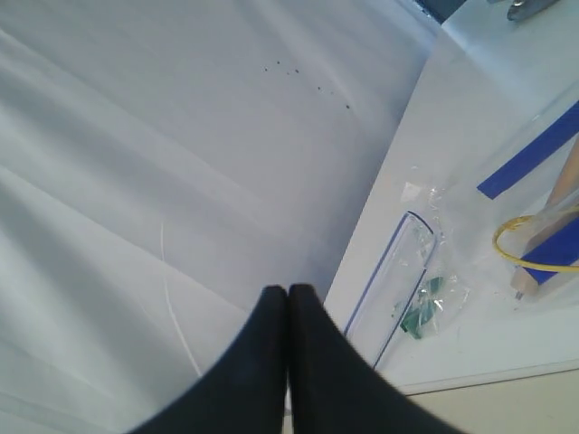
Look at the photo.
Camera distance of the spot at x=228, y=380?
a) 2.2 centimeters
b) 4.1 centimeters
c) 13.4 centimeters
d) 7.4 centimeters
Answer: d) 7.4 centimeters
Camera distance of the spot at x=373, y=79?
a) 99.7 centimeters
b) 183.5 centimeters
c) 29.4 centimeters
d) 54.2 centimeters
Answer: a) 99.7 centimeters
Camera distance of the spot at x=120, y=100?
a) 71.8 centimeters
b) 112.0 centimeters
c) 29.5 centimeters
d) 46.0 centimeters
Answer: a) 71.8 centimeters
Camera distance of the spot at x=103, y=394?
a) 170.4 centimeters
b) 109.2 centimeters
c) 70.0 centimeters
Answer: c) 70.0 centimeters
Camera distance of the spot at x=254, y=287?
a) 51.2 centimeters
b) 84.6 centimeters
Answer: b) 84.6 centimeters
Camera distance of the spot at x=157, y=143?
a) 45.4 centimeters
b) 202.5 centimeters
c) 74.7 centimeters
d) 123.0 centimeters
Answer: c) 74.7 centimeters
